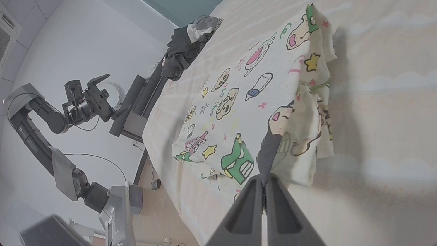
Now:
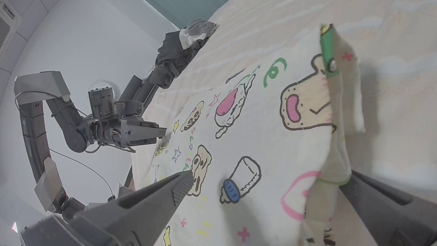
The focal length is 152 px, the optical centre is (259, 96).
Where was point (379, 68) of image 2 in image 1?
[348, 31]
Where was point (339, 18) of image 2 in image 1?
[325, 5]
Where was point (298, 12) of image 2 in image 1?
[295, 3]
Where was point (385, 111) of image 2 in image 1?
[351, 53]
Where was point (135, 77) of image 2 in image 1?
[138, 76]
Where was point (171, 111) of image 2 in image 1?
[189, 94]
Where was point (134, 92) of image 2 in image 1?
[138, 91]
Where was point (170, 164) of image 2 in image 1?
[205, 118]
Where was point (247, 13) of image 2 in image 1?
[250, 6]
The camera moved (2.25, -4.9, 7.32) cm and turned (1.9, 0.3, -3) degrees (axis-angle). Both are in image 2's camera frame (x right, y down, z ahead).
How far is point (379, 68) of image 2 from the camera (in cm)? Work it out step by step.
In image 1: (348, 31)
Lens distortion: too large to triangulate
Estimated depth ~ 9.9 cm
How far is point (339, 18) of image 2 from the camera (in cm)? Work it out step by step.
In image 1: (325, 5)
Lens distortion: too large to triangulate
Estimated depth ~ 16.3 cm
